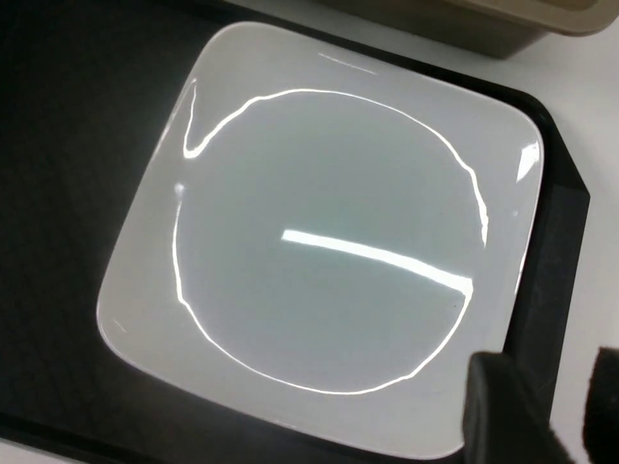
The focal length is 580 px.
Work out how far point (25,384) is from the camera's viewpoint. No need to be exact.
Somewhere near 346 mm.

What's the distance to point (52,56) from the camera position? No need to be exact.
About 400 mm.

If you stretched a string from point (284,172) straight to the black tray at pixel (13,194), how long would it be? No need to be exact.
Straight line: 168 mm.

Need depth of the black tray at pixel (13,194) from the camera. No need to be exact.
The camera is 375 mm from the black tray at pixel (13,194).

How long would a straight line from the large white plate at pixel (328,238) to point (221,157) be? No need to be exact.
Straight line: 86 mm.

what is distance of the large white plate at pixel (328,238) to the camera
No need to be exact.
Roughly 371 mm.

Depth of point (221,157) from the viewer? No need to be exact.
I'd estimate 379 mm.

